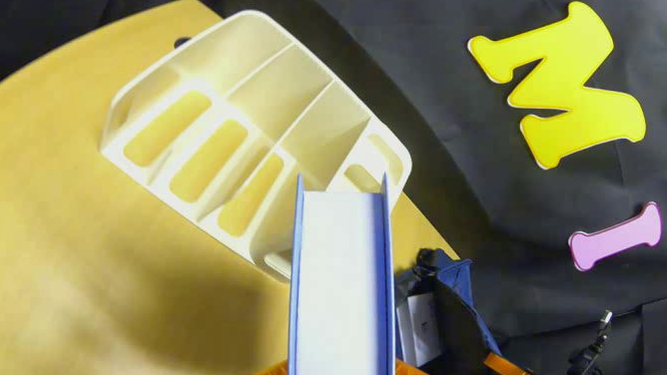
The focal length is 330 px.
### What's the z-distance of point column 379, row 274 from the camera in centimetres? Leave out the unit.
12.3

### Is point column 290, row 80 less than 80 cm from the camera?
yes

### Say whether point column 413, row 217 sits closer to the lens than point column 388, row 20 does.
no

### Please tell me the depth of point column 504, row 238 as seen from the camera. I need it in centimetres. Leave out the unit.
71.8

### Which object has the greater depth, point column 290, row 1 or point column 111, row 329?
point column 290, row 1

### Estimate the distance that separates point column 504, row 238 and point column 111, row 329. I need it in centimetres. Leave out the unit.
83.8

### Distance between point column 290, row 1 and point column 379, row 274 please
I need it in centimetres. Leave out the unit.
55.9

